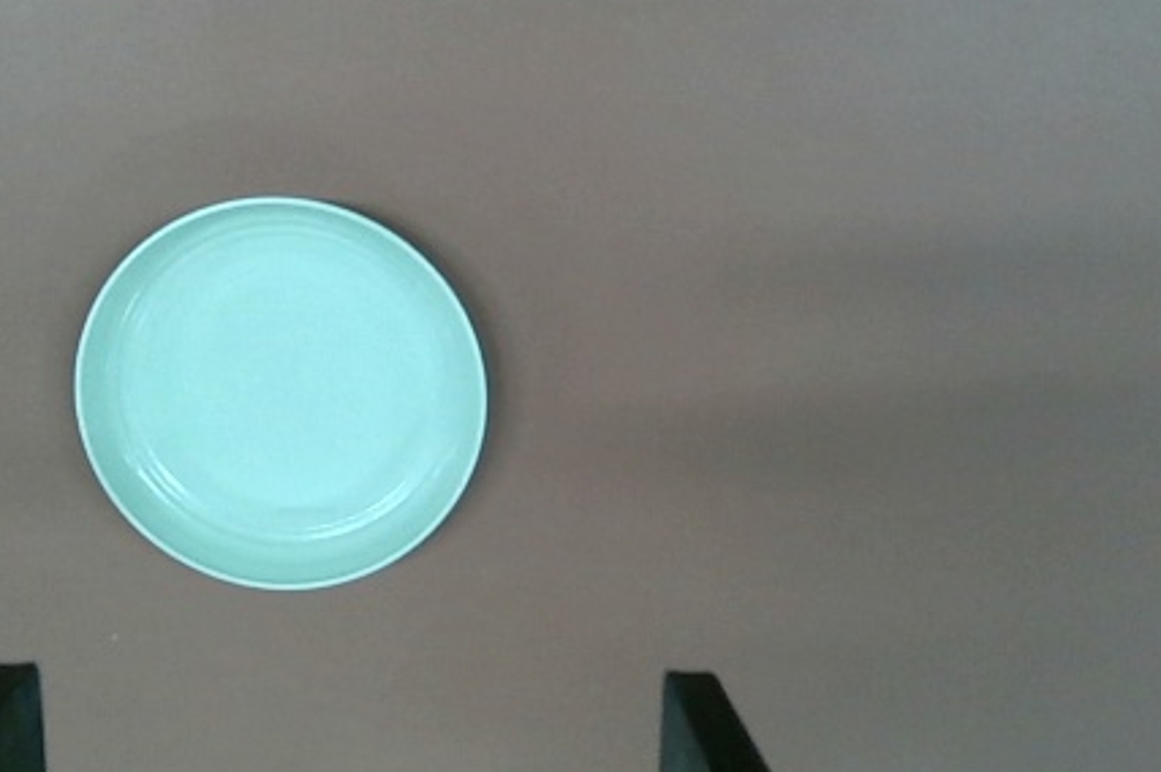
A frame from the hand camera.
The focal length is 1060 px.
is the blue plate @ (275, 373) thinner than 40 cm across

yes

